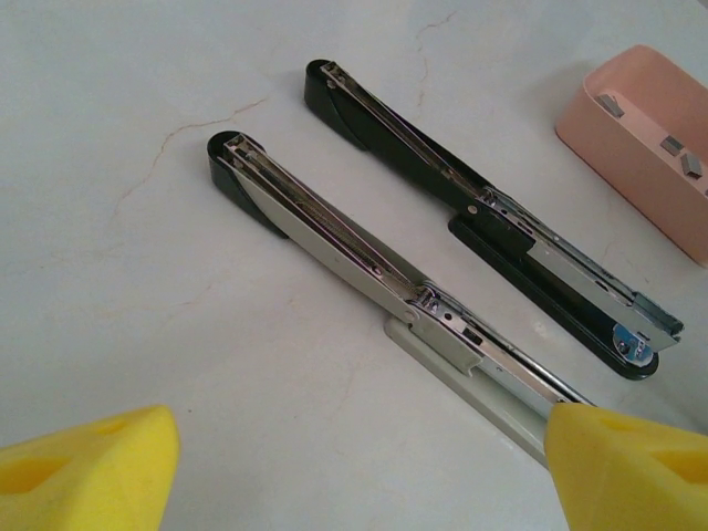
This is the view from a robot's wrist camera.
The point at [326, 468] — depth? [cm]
I'd estimate 19.7 cm.
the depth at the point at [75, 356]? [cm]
Roughly 19.3 cm.
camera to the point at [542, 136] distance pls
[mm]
Around 352 mm.
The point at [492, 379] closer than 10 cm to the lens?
No
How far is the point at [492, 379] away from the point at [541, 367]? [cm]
Roughly 2.5 cm.
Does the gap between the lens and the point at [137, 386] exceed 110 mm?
Yes
